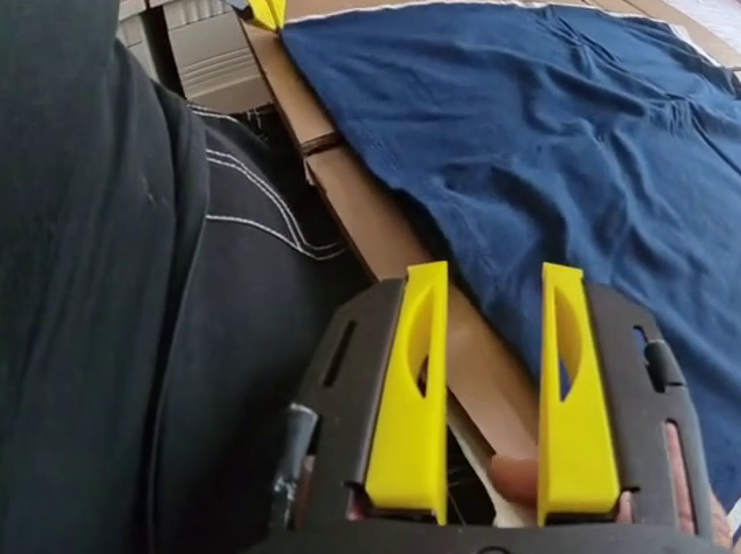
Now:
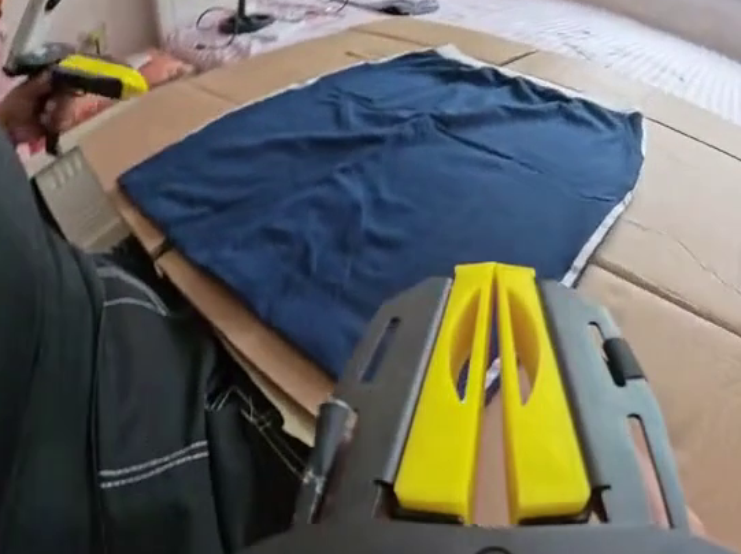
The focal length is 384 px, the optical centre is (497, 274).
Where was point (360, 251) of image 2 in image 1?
[622, 257]
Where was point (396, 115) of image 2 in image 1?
[646, 86]
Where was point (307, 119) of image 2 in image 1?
[538, 47]
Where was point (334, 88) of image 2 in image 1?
[564, 23]
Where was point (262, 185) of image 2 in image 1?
[484, 109]
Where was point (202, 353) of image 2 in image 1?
hidden
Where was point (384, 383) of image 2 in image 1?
moved
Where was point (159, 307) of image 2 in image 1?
[294, 235]
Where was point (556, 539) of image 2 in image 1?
on the gripper
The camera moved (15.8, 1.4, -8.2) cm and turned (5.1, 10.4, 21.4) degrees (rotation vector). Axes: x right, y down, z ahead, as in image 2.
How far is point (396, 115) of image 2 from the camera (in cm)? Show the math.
Match in image 1: (646, 86)
Lens distortion: too large to triangulate
Depth ≈ 50.8 cm
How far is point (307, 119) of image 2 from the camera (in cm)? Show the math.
Match in image 1: (538, 47)
Lens distortion: too large to triangulate
Depth ≈ 48.9 cm
